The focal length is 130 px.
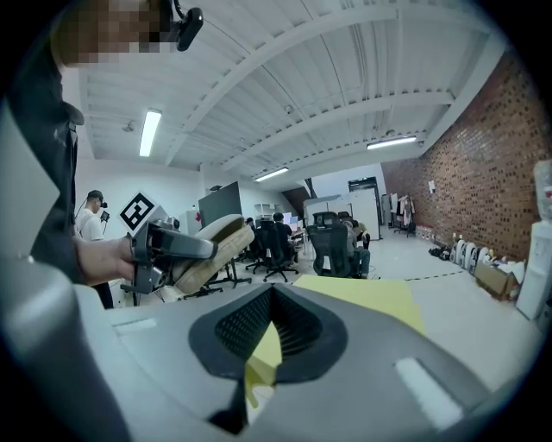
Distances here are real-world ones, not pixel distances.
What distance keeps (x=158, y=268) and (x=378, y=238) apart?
5310 millimetres

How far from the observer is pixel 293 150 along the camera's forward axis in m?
3.321

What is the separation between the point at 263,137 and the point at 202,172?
6.255ft

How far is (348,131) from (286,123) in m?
1.510

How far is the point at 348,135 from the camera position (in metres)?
2.576

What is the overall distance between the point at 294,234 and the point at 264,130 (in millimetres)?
2337

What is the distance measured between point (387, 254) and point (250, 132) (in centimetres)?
410.8

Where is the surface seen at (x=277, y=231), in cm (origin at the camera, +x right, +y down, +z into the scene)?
(2.6, 21.0, 221.9)

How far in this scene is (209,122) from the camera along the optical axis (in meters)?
1.830

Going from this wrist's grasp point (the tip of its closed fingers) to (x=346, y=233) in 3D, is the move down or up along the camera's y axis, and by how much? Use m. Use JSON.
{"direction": "down", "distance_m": 0.091}

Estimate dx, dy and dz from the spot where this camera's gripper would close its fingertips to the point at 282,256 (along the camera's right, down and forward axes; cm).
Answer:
(12.3, 59.4, 209.6)

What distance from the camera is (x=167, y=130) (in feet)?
5.449

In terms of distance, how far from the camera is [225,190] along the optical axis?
6.102ft

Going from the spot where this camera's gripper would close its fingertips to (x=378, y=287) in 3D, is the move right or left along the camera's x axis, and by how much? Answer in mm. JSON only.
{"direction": "right", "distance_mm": 518}

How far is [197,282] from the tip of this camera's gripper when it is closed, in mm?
125

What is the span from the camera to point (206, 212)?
2.231 metres

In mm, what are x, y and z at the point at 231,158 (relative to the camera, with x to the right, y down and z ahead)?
(-1215, -1684, 3279)

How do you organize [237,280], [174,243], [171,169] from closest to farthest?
[174,243]
[237,280]
[171,169]

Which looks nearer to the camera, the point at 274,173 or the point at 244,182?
the point at 274,173

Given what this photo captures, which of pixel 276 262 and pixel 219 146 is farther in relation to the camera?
pixel 219 146

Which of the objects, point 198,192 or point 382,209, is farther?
point 382,209

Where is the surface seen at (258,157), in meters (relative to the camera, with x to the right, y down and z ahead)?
(-0.502, -1.787, 3.509)

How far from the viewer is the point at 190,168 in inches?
119.97

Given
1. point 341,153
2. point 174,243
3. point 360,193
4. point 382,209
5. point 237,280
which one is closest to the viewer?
point 174,243

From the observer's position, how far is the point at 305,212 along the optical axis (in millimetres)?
5345

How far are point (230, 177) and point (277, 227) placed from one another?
268.1 centimetres

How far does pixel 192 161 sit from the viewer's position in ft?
9.938
